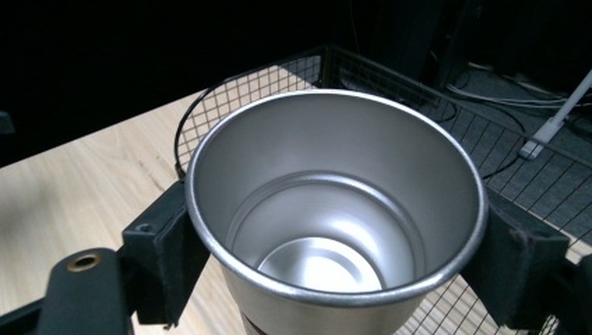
**Question:** What's the 3D distance pixel (x=98, y=217) to the stainless steel cup at (x=335, y=210)?
**Answer:** 35.3cm.

**Question:** In this photo, does the stainless steel cup at (x=335, y=210) lie less than 21cm from the point the shot was taken from? (Y/N)
**Answer:** Y.

**Question:** Find out if pixel (x=225, y=182) is farther than 8cm from the camera
(Y/N)
**Answer:** Y.

**Question:** the depth at pixel (x=366, y=260)?
**Answer:** 12.4cm.

**Question:** What's the depth of pixel (x=418, y=257) in this frame?
**Answer:** 9.9cm.

